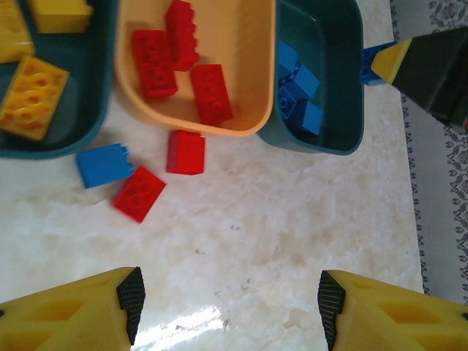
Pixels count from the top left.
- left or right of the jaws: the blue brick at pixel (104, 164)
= left
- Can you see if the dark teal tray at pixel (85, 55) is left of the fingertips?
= yes
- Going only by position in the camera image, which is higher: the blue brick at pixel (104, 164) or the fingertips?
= the blue brick at pixel (104, 164)
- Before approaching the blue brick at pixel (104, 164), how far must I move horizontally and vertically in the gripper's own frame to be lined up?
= left 0.112 m; down 0.029 m
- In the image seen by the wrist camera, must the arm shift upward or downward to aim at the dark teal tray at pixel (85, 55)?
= up
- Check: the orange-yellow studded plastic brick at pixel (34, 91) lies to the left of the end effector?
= yes
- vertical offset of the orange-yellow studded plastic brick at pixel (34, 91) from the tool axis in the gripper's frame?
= up 0.033 m
